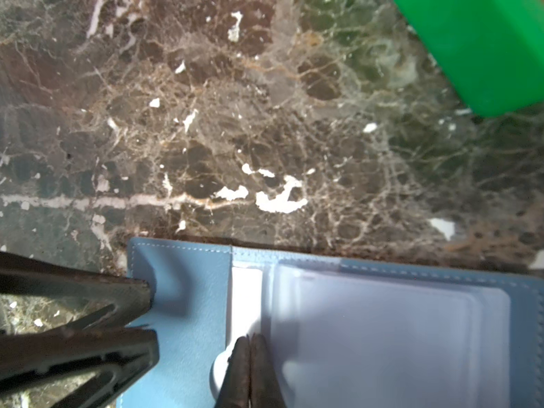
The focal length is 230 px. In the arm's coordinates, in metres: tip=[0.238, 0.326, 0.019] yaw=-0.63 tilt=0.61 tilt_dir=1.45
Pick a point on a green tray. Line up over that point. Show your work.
Green tray: pixel (501, 46)
Spot straight below the gripper: (253, 338)
Offset right in the picture ≈ 0.070 m
Offset up in the picture ≈ 0.083 m
Picture right, in the arm's axes = (cos(yaw), sin(yaw)) = (cos(-0.63), sin(-0.63)) = (0.808, -0.589)
Picture up, in the arm's axes = (-sin(yaw), cos(yaw)) = (0.589, 0.808)
Move = offset right · picture right + offset up · picture up = 0.070 · (0.808, -0.589) + 0.083 · (0.589, 0.808) = (0.105, 0.026) m
Goal = tip + move = (0.238, 0.326) + (0.105, 0.026) = (0.343, 0.352) m
Distance to move = √(0.105² + 0.026²) = 0.108 m
Lined up to begin with (within 0.02 m)? 0.108 ≥ 0.02, so no
